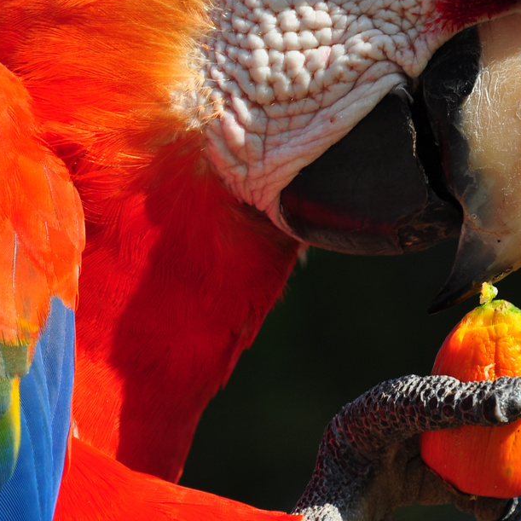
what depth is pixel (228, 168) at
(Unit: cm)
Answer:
approximately 31.3 centimeters
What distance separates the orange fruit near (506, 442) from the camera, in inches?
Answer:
approximately 12.2 inches
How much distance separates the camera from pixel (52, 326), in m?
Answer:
approximately 0.291 meters
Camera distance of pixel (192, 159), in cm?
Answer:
approximately 31.1 centimeters
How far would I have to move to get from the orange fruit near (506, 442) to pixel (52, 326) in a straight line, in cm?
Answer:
approximately 8.5 centimeters
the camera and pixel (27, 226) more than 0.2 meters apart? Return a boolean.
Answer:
true
